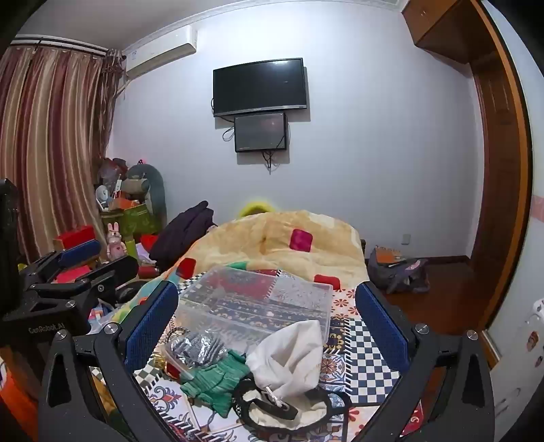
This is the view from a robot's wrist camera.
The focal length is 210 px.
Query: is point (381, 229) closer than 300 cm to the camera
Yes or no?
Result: yes
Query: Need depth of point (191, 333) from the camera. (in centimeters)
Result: About 28.6 cm from the camera.
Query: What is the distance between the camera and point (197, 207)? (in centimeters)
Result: I'd say 116.0 cm.
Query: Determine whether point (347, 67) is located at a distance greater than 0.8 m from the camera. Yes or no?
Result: yes
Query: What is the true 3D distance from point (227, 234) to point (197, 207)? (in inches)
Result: My estimate is 14.6 in.
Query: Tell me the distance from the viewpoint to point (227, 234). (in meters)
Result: It's 0.905 m away.
